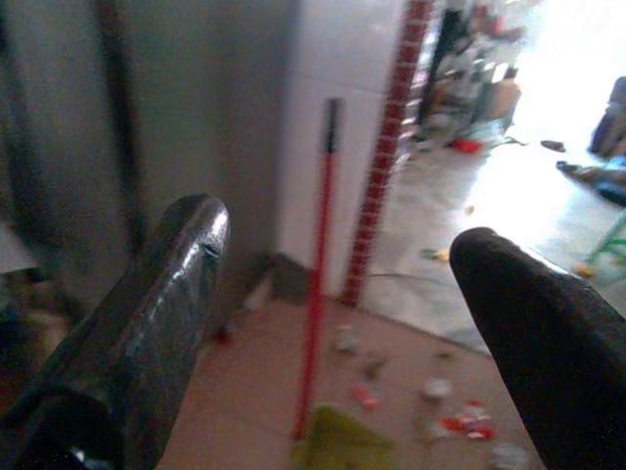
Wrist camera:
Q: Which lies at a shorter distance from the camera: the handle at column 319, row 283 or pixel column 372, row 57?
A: The handle at column 319, row 283.
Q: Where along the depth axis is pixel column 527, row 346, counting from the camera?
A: 7.4 centimetres.
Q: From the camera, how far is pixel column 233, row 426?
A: 94.2 centimetres.
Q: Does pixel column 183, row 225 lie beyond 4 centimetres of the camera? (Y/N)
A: Y.
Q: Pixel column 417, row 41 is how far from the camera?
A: 100.6 centimetres.
